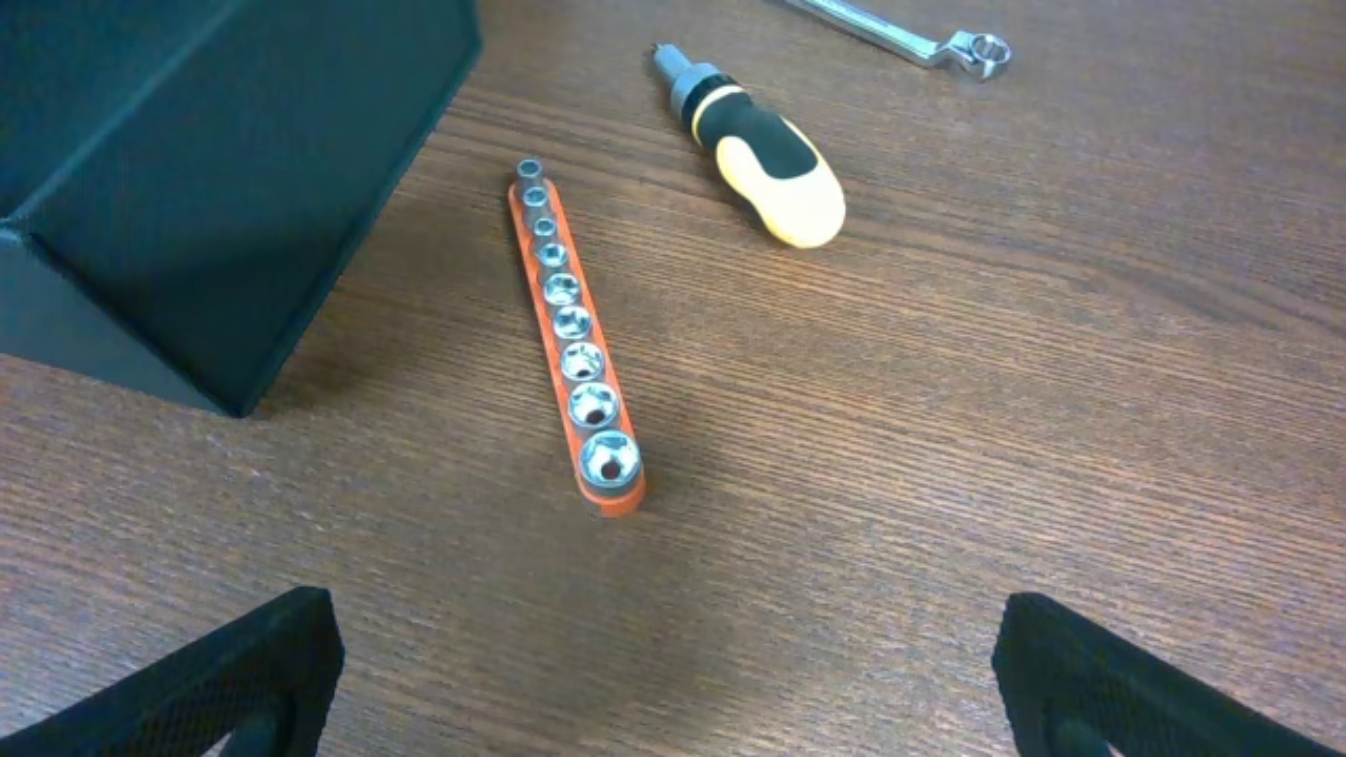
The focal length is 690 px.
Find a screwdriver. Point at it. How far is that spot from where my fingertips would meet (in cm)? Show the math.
Where the fingertips would meet: at (665, 626), depth ≈ 9.5 cm
Screwdriver: at (768, 158), depth ≈ 21.9 cm
Forward = object depth − fingertip depth = 21.9 − 9.5 = 12.4 cm
Right of the fingertips ≈ 3.3 cm
Down from the fingertips ≈ -10.5 cm
Straight-line distance = √(forward² + right² + down²) = √(12.4² + 3.3² + (-10.5)²) = 16.6 cm
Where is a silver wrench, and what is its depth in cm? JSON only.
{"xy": [979, 51], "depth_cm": 28.6}
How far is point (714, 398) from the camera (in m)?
0.208
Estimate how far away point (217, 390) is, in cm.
18.6
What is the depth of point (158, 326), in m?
0.164
